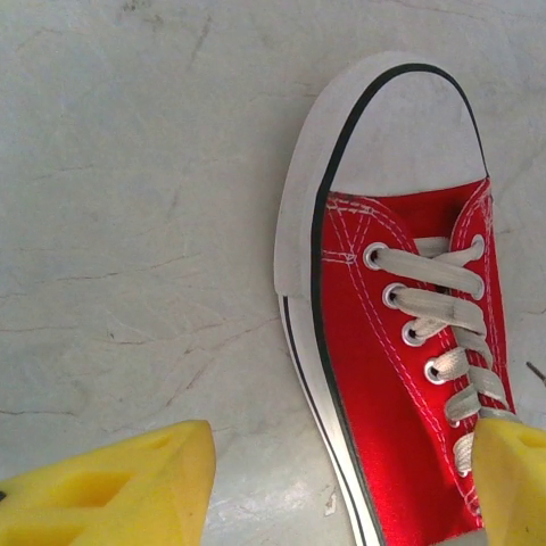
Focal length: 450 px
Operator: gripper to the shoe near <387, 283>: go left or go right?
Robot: right
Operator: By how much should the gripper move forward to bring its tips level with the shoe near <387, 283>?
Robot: about 7.1 cm
